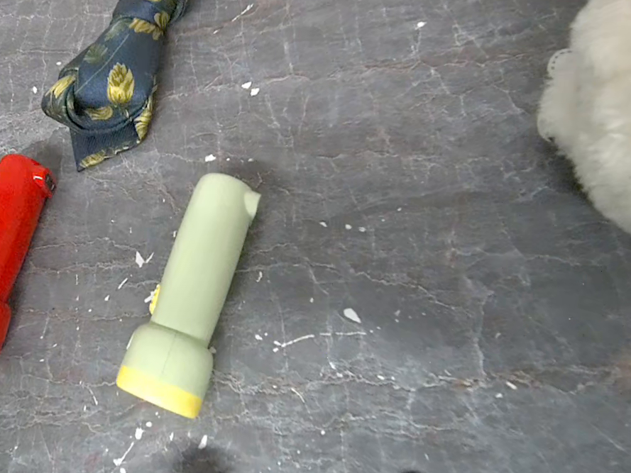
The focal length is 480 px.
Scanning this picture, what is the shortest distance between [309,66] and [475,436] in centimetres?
21.2

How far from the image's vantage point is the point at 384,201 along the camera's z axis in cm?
29.0

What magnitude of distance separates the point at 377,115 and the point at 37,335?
0.241m

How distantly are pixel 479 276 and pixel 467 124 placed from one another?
0.082 metres

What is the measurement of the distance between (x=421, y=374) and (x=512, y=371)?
0.129ft

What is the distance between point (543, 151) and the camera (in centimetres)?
30.0

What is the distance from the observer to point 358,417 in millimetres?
257

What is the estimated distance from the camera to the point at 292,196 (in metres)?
0.291

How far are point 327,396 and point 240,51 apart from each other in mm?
210

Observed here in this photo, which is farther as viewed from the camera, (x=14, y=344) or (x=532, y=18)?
(x=532, y=18)

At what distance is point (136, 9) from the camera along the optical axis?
0.291 meters

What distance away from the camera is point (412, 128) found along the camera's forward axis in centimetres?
30.3

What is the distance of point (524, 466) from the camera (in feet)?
0.835

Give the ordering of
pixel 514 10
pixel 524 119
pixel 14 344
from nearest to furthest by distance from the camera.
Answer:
pixel 14 344 < pixel 524 119 < pixel 514 10

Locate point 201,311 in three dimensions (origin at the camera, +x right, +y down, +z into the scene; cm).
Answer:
(-5.9, 3.6, 23.9)

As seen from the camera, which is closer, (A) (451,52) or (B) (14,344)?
(B) (14,344)

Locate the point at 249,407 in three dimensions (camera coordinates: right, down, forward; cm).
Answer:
(-3.7, 8.4, 25.5)

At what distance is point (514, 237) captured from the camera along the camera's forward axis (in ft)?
0.936

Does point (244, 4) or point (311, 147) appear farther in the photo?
point (244, 4)

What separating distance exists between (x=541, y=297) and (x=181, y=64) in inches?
9.58

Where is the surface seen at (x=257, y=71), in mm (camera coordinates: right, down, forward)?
(-40, -102, 316)

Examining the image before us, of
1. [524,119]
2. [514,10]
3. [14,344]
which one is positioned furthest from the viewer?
[514,10]

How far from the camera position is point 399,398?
26.0cm
